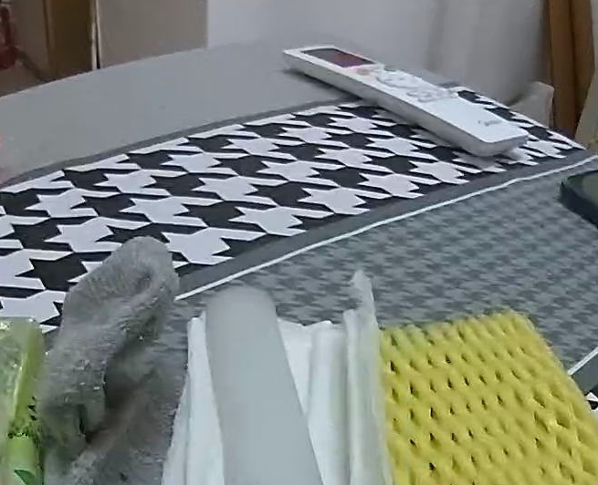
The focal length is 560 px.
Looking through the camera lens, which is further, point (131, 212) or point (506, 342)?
point (131, 212)

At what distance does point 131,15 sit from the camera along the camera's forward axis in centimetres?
158.0

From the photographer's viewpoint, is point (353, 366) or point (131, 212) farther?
point (131, 212)

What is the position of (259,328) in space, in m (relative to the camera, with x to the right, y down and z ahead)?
(-0.012, 0.026, 0.166)

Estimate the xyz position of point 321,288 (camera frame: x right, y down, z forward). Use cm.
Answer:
(0.8, 1.7, 20.7)

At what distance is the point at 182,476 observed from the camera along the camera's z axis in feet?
0.397

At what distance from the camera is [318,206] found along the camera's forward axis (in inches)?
10.04

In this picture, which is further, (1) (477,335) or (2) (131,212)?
(2) (131,212)

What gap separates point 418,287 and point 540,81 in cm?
223.8

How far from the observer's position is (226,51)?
46.8cm

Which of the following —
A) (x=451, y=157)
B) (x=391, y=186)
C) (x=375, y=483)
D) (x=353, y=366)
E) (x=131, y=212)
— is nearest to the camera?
(x=375, y=483)

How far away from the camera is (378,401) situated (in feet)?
0.482

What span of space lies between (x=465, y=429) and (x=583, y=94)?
2.298 meters

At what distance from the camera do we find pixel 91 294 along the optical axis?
125 mm

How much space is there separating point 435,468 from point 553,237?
167mm

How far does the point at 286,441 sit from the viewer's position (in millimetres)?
134

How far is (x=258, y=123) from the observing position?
13.07 inches

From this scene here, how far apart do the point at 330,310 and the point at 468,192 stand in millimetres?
126

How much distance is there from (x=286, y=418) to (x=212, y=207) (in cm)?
12.9

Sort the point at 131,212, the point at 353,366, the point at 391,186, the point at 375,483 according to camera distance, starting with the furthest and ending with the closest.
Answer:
the point at 391,186 > the point at 131,212 > the point at 353,366 > the point at 375,483

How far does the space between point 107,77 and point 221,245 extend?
0.254m

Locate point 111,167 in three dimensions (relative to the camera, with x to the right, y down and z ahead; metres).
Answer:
(-0.095, -0.042, 0.280)

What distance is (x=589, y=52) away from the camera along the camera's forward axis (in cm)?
196.0
